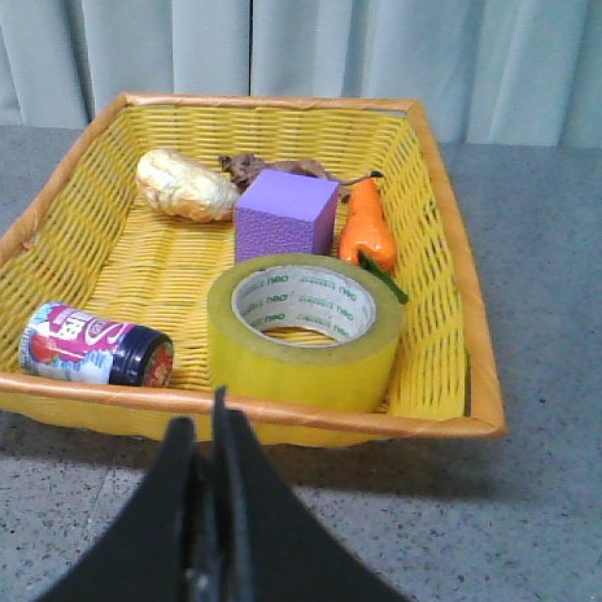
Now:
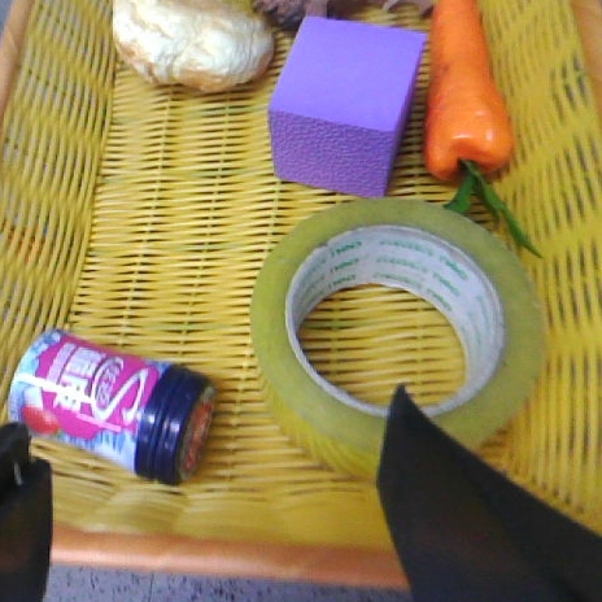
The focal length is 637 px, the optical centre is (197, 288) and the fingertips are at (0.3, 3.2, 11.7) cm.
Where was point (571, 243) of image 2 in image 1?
[428, 293]
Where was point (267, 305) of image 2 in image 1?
[220, 292]
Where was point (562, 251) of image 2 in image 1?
[423, 299]
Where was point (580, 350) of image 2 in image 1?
[431, 343]
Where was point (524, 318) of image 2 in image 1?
[390, 310]
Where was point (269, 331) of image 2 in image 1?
[219, 303]
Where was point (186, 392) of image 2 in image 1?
[151, 336]
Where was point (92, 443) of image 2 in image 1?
[79, 364]
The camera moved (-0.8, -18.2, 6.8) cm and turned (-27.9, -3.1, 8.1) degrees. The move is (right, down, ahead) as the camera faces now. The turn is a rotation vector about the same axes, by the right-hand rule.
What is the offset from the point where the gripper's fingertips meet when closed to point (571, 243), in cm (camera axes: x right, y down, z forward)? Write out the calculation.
In image 1: (428, 293)
Lens distortion: small
Corrected for the turn = (428, 293) rotated by (27.9, 3.1, -8.1) degrees = (478, -90)
Parallax in y = -90 - 243 = -333 px
Pixels from centre = -90 - 288 = -378 px
Depth = (focal length · move down - pixels from centre · move ahead) / parallax = (637 · (-18.2) - (-378) · 6.8) / (-333) = (-11593.4 - (-2570.4)) / (-333) = -9023 / (-333) = 27.1 cm
Right of the camera ≈ 15.7 cm
Down from the camera ≈ -1.9 cm
From the fingertips = (right, down, depth) - fingertips = (15.7, -1.9, 27.1) - (0.3, 3.2, 11.7) = (15.4, -5.1, 15.4) cm
Would closing now pinch that exact spot? no
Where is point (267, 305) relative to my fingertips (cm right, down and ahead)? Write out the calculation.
In image 1: (220, 292)
Lens distortion: small
Corrected for the turn = (220, 292) rotated by (27.9, 3.1, -8.1) degrees = (237, -50)
Parallax in y = -50 - 305 = -355 px
Pixels from centre = -50 - 288 = -338 px
Depth = (focal length · move down - pixels from centre · move ahead) / parallax = (637 · (-18.2) - (-338) · 6.8) / (-355) = (-11593.4 - (-2298.4)) / (-355) = -9295 / (-355) = 26.2 cm
Right of the camera = (x - centre x) · depth / focal length = (267 - 197) · 26.2 / 637 = 2.9 cm
Down from the camera = (y - centre y) · depth / focal length = (305 - 288) · 26.2 / 637 = 0.7 cm
From the fingertips = (right, down, depth) - fingertips = (2.9, 0.7, 26.2) - (0.3, 3.2, 11.7) = (2.6, -2.5, 14.5) cm
Would closing now pinch that exact spot? no
